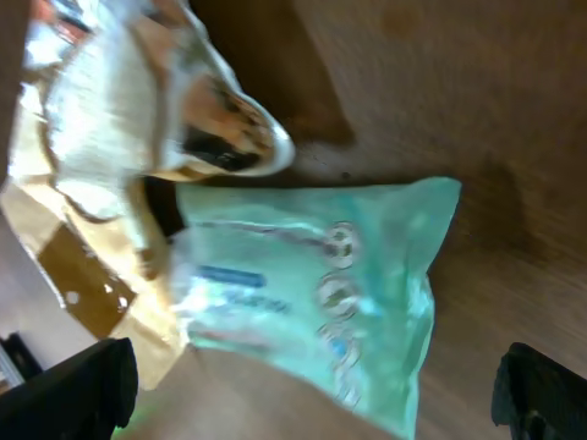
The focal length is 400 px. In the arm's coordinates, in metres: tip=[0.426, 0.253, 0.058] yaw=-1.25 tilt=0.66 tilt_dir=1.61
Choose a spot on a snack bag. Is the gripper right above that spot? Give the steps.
Snack bag: at (119, 136)
Spot straight below the gripper: (366, 318)
Offset right in the picture ≈ -0.110 m
Offset up in the picture ≈ 0.049 m
Picture right, in the arm's axes = (cos(yaw), sin(yaw)) = (cos(-1.25), sin(-1.25)) = (0.315, -0.949)
Picture up, in the arm's axes = (-sin(yaw), cos(yaw)) = (0.949, 0.315)
Move = offset right × picture right + offset up × picture up = -0.110 × (0.315, -0.949) + 0.049 × (0.949, 0.315) = (0.012, 0.120) m
Goal = tip + move = (0.426, 0.253) + (0.012, 0.120) = (0.438, 0.373) m
Length of the move = √(0.012² + 0.120²) = 0.121 m
Lined up (within 0.02 m)? 0.121 ≥ 0.02, so no
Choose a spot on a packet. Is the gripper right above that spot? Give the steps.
Packet: at (313, 293)
Spot straight below the gripper: (366, 318)
Offset right in the picture ≈ -0.018 m
Offset up in the picture ≈ 0.004 m
Picture right, in the arm's axes = (cos(yaw), sin(yaw)) = (cos(-1.25), sin(-1.25)) = (0.315, -0.949)
Picture up, in the arm's axes = (-sin(yaw), cos(yaw)) = (0.949, 0.315)
Move = offset right × picture right + offset up × picture up = -0.018 × (0.315, -0.949) + 0.004 × (0.949, 0.315) = (-0.002, 0.018) m
Goal = tip + move = (0.426, 0.253) + (-0.002, 0.018) = (0.424, 0.271) m
Length of the move = √((-0.002)² + 0.018²) = 0.018 m
Lined up (within 0.02 m)? 0.018 < 0.02, so yes
